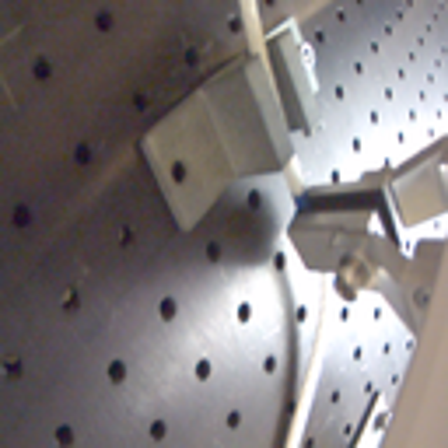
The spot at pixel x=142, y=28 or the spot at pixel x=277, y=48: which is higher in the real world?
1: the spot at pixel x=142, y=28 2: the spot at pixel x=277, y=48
2
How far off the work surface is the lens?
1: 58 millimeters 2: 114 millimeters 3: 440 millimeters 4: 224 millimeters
2
